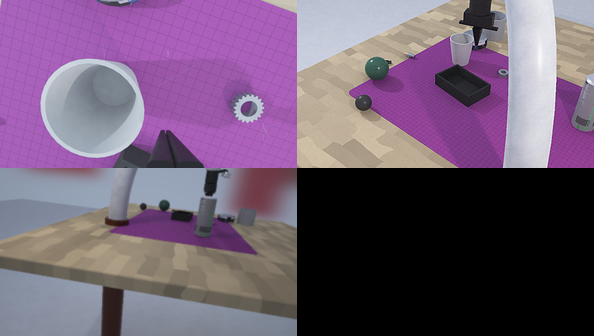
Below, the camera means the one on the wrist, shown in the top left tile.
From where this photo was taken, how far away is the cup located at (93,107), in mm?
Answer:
198 mm
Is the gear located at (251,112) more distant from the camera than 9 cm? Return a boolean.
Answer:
true
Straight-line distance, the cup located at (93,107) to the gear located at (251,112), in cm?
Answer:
16.1 cm
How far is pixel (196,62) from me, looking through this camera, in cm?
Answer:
20.9 cm
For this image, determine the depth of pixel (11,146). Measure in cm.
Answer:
23.4 cm
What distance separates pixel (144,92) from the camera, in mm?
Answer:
217 mm
